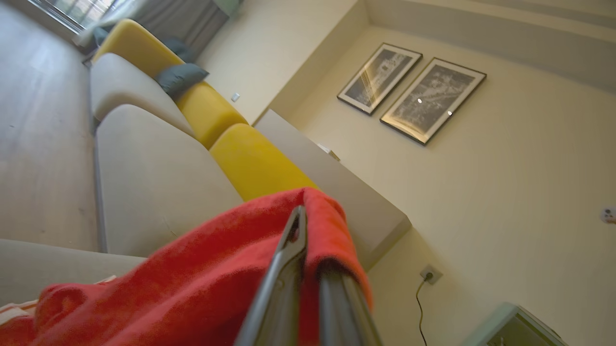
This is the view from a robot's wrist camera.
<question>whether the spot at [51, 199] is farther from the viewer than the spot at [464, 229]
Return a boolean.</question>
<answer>False</answer>
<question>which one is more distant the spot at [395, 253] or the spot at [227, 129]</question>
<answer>spot at [227, 129]</answer>
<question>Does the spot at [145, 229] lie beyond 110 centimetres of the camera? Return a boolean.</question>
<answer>False</answer>
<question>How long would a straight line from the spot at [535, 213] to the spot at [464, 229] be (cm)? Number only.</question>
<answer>30.8</answer>
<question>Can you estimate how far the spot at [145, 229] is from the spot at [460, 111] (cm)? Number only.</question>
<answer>167.6</answer>
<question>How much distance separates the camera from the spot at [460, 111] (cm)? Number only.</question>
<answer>143.7</answer>
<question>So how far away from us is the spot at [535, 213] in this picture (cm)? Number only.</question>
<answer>105.9</answer>
